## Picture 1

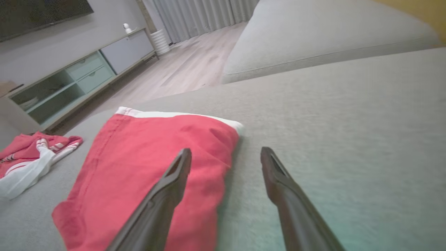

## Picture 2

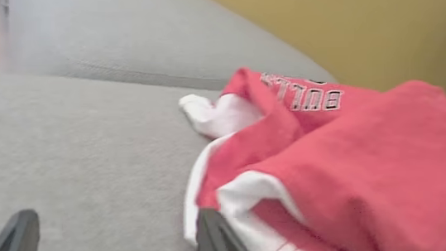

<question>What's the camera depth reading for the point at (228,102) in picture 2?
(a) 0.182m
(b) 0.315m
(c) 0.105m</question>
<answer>b</answer>
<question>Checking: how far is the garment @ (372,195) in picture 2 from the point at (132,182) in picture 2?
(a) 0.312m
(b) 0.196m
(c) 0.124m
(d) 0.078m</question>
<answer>c</answer>
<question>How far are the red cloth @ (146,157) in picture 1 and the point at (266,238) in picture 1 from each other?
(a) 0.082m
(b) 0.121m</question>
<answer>b</answer>
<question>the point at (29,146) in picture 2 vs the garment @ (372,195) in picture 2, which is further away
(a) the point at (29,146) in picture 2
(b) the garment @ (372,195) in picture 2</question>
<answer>a</answer>
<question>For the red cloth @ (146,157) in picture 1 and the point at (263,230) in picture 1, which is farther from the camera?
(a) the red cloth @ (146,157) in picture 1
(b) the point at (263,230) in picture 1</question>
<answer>a</answer>
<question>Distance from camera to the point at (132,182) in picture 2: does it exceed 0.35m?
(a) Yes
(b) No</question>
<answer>b</answer>
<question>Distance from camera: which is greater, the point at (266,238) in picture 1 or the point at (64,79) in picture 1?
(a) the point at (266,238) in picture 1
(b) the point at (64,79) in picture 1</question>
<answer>b</answer>
